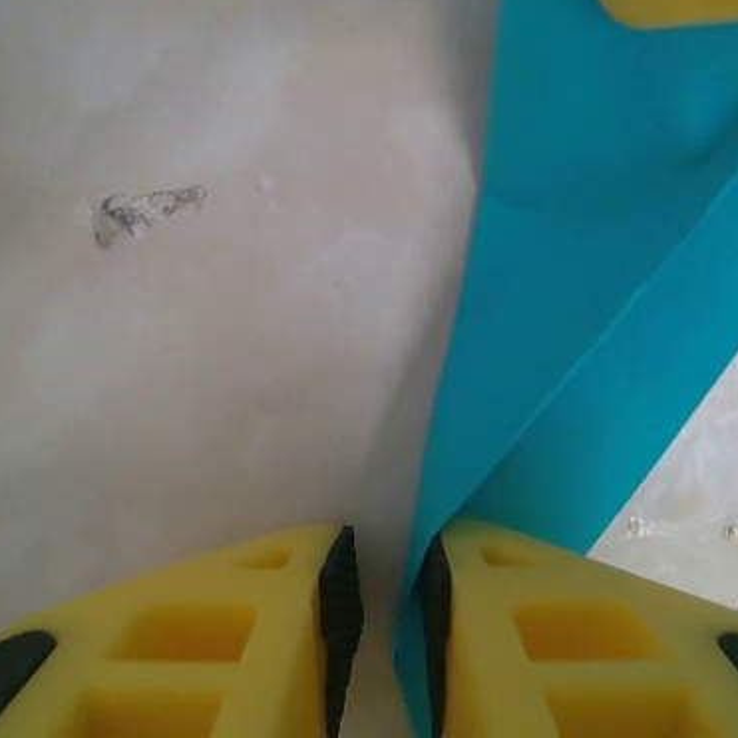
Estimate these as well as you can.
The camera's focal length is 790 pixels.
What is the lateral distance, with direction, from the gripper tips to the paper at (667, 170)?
right by 30 millimetres
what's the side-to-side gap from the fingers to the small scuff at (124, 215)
left by 30 millimetres
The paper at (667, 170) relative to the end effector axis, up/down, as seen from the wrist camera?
up by 45 millimetres
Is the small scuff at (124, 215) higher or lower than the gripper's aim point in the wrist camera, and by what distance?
up by 38 millimetres
